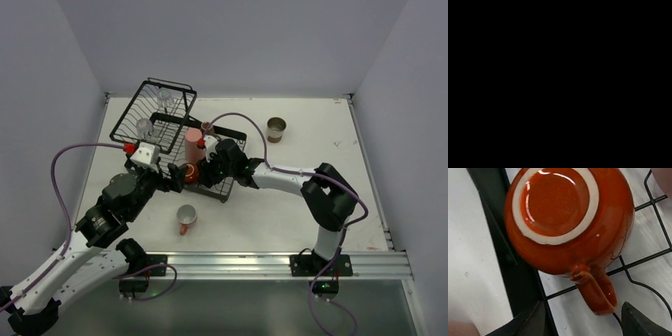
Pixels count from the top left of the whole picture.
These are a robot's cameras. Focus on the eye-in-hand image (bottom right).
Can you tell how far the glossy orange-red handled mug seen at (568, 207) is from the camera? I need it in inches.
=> Roughly 5.7 inches.
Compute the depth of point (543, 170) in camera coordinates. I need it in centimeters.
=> Roughly 15.4 centimeters.
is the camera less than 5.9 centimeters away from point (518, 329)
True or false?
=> False.
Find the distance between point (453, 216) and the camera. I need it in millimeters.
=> Roughly 279 millimeters.
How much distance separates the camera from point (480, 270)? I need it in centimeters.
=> Roughly 26.1 centimeters.
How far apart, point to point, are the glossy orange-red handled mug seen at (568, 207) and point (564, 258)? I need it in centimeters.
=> Roughly 2.8 centimeters.
